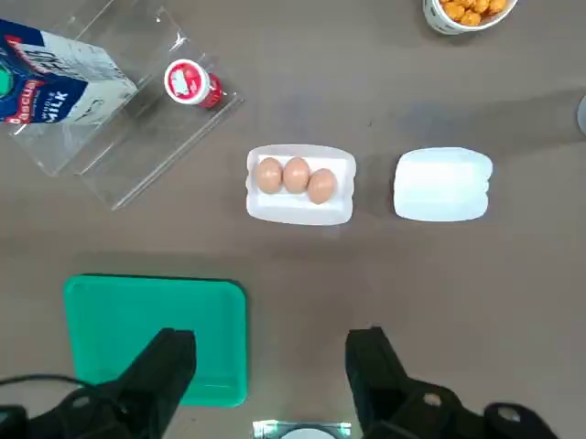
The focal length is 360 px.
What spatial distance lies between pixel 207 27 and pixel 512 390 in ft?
2.787

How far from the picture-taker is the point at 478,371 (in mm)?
674

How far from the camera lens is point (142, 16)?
0.535m

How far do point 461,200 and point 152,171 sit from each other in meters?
0.515

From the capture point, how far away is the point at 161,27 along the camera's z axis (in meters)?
0.539

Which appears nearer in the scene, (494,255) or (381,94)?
(381,94)

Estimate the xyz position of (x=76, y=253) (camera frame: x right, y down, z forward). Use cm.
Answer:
(-40.1, 5.6, 64.2)

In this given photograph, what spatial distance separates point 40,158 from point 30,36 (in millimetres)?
301

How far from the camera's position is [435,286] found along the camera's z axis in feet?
2.072

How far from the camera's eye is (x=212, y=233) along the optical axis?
0.622 meters

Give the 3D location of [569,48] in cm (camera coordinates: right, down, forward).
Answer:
(40.8, -26.0, 52.4)

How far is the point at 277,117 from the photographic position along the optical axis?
1.861 ft

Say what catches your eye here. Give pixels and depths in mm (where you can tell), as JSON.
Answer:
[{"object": "egg box", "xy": [300, 183], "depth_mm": 559}, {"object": "blue-white carton", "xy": [59, 80], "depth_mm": 349}, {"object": "green tray", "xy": [150, 335]}]

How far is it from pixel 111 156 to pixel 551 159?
72.6 cm

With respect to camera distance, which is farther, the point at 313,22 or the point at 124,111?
the point at 124,111

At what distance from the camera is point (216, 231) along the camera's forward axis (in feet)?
2.038

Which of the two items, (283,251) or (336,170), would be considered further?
(283,251)

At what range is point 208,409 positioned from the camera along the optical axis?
0.722 m
